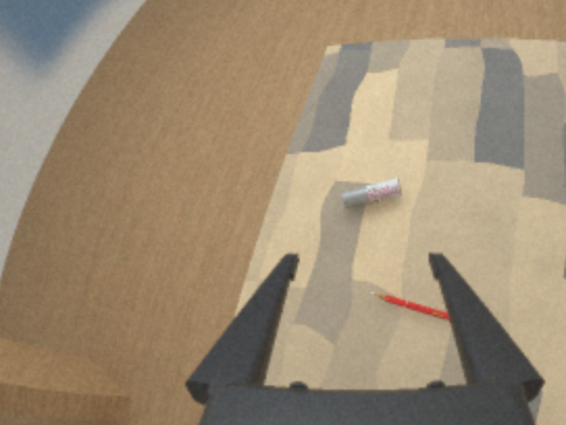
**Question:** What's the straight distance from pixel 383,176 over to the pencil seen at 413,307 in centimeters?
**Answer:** 16.7 cm

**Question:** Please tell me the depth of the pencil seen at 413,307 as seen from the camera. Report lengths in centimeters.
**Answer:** 33.7 cm

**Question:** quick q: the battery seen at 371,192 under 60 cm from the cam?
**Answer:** Yes

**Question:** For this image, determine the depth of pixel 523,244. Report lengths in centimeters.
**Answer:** 30.3 cm

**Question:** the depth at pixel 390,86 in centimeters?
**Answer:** 46.6 cm

